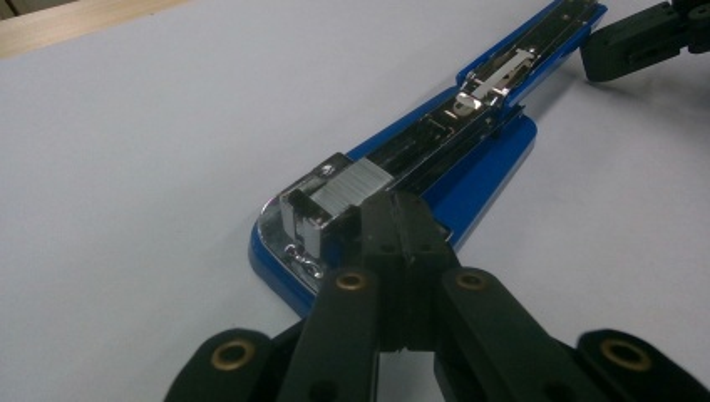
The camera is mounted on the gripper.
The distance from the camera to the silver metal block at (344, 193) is 90 mm.
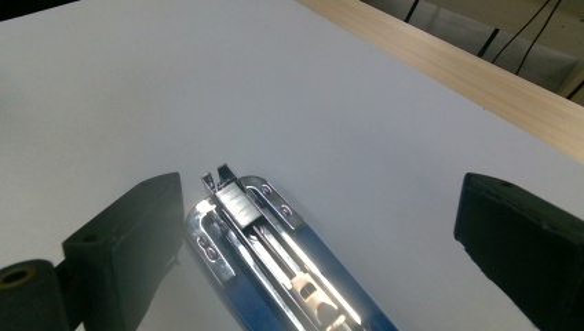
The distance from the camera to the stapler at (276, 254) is 134 mm.
